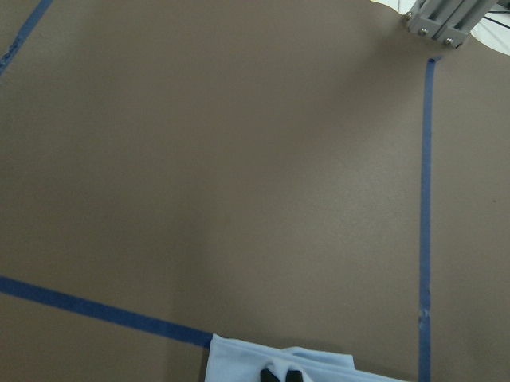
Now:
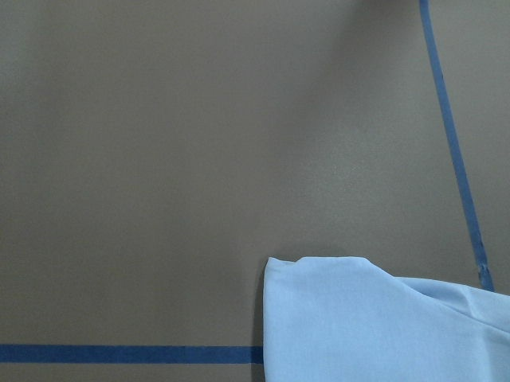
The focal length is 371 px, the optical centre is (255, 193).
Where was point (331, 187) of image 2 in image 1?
[302, 209]
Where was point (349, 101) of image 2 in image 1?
[338, 138]
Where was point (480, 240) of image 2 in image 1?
[427, 287]
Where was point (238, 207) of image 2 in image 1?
[215, 207]
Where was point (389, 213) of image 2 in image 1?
[348, 243]
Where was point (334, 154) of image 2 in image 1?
[312, 181]
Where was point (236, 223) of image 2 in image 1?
[209, 220]
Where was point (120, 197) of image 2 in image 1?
[116, 176]
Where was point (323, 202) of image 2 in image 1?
[292, 220]
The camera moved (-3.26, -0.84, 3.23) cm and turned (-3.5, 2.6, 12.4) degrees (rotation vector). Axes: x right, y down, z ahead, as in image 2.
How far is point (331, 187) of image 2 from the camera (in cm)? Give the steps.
Match in image 1: (302, 209)
Lens distortion: small
With the camera's turn undone = (302, 209) rotated by (3.5, -2.6, -12.4) degrees = (285, 178)
Disparity in x = 285 - 331 = -46 px
Pixels from centre = 285 - 255 = 30 px
Depth = (focal length * move right - pixels from centre * move ahead) / disparity = (371 * (-3.26) - 30 * 3.23) / (-46) = (-1209.46 - 96.9) / (-46) = -1306.36 / (-46) = 28.4 cm
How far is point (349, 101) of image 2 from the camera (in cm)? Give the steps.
Match in image 1: (338, 138)
Lens distortion: small
With the camera's turn undone = (338, 138) rotated by (3.5, -2.6, -12.4) degrees = (305, 100)
Disparity in x = 305 - 349 = -44 px
Pixels from centre = 305 - 255 = 50 px
Depth = (focal length * move right - pixels from centre * move ahead) / disparity = (371 * (-3.26) - 50 * 3.23) / (-44) = (-1209.46 - 161.5) / (-44) = -1370.96 / (-44) = 31.2 cm
